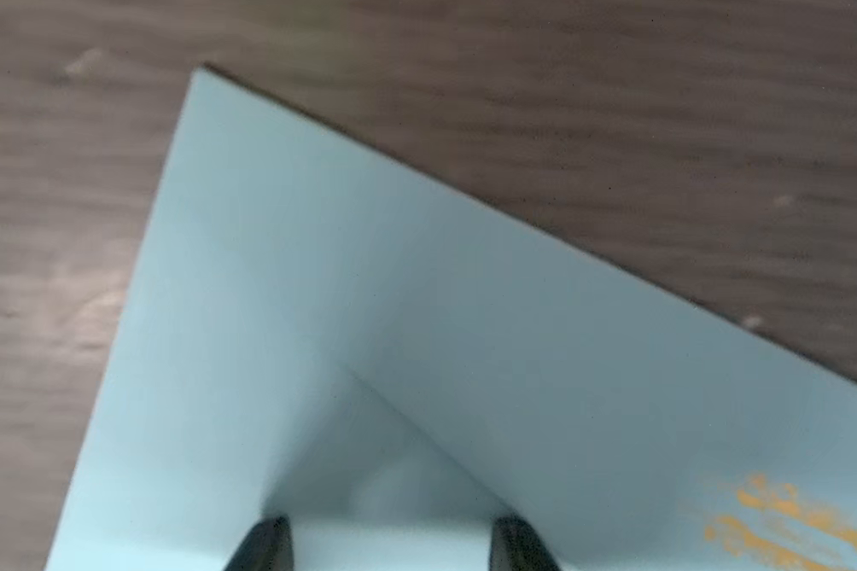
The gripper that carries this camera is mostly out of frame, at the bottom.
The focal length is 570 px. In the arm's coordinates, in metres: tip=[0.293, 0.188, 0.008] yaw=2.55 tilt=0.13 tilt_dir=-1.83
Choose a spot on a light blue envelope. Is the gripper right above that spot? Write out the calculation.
Light blue envelope: at (381, 368)
Spot straight below the gripper: (410, 546)
Offset right in the image ≈ -0.004 m
Offset up in the image ≈ 0.033 m
Image right, in the arm's axes = (cos(yaw), sin(yaw)) = (cos(2.55), sin(2.55)) = (-0.830, 0.558)
Image up, in the arm's axes = (-sin(yaw), cos(yaw)) = (-0.558, -0.830)
Move = offset right × image right + offset up × image up = -0.004 × (-0.830, 0.558) + 0.033 × (-0.558, -0.830) = (-0.015, -0.030) m
Target = tip + move = (0.293, 0.188) + (-0.015, -0.030) = (0.278, 0.158) m
Length of the move = √((-0.015)² + (-0.030)²) = 0.034 m
Lined up (within 0.02 m)? 0.034 ≥ 0.02, so no
